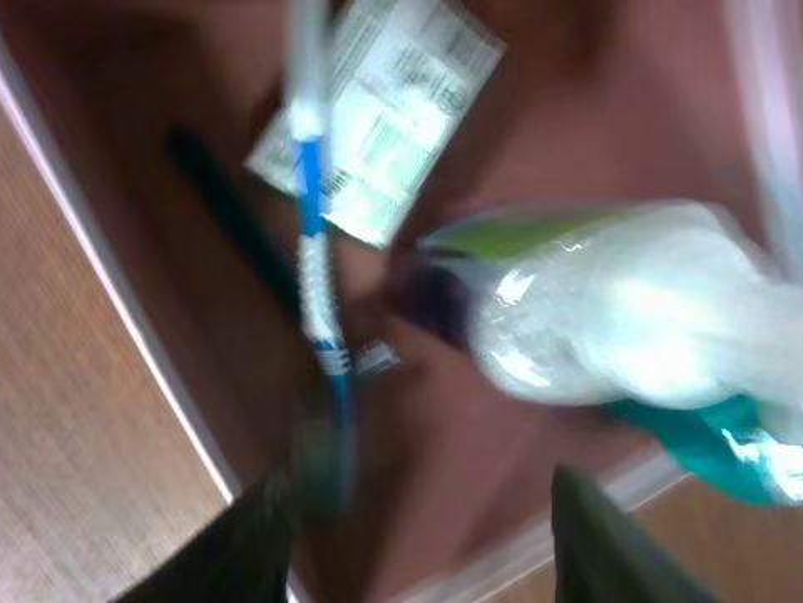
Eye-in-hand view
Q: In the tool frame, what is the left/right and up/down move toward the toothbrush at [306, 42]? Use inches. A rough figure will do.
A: Left by 1 inch / up by 3 inches.
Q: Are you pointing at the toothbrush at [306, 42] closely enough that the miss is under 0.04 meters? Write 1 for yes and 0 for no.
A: 0
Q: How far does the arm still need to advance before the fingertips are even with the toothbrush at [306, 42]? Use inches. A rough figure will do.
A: ~6 inches.
